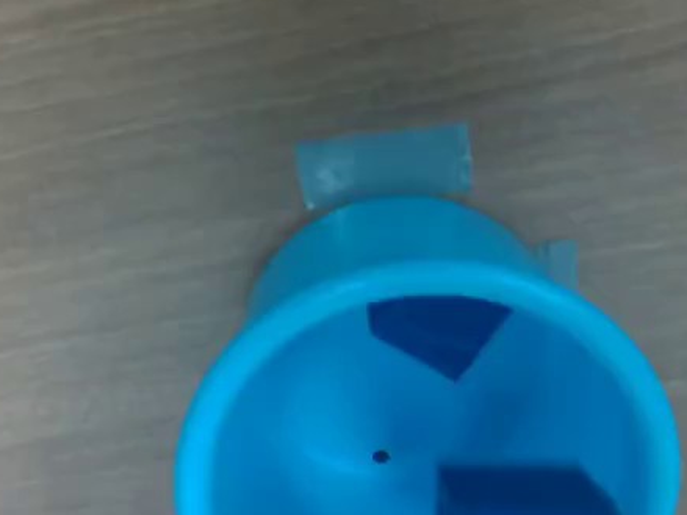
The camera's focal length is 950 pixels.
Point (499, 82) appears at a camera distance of 0.236 metres.
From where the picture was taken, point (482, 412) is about 0.260 metres away.
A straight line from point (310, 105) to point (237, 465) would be 0.089 metres long.
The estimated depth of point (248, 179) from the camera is 0.244 metres.
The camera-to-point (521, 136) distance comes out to 0.241 metres.
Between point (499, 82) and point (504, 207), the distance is 0.032 metres.
